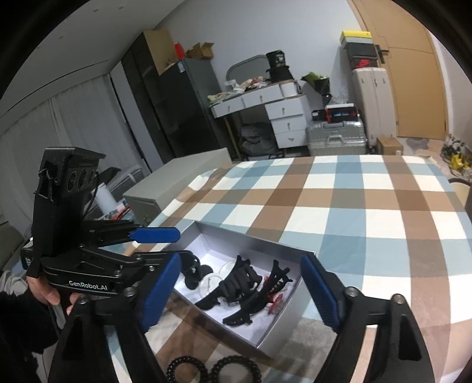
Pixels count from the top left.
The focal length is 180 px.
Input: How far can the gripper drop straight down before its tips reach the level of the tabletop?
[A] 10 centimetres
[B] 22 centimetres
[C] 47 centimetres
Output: A
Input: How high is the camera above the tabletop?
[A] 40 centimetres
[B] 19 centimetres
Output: B
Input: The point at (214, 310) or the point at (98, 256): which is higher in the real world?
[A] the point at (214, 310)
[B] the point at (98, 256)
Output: B
